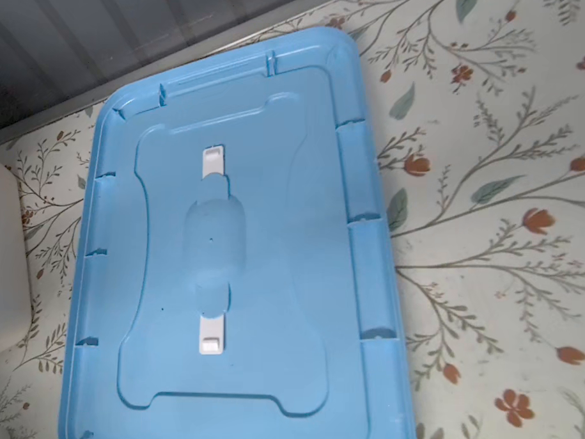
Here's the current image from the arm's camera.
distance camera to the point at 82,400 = 12.1 inches
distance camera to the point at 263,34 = 17.0 inches
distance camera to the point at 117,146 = 15.7 inches
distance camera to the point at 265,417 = 11.3 inches
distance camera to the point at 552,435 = 10.8 inches
